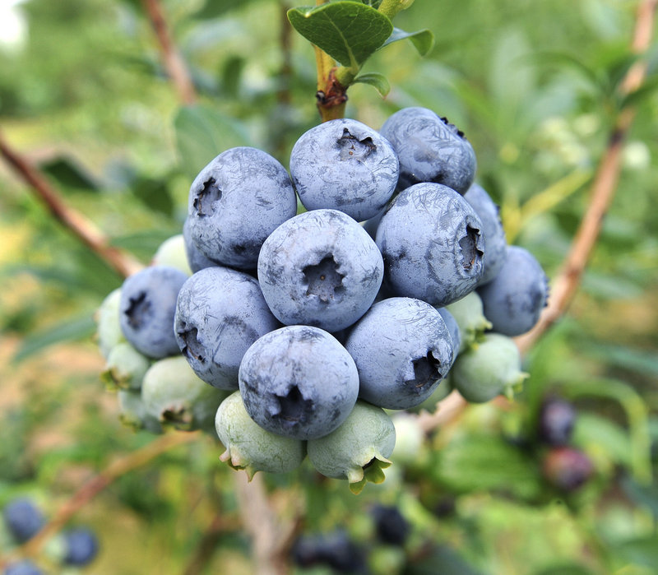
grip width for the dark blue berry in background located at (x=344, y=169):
1.5cm
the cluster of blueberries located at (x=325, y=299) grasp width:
5.7cm
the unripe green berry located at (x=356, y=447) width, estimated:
1.2cm
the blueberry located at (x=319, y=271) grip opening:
1.6cm
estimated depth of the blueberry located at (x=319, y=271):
10.5cm
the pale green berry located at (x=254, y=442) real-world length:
1.3cm
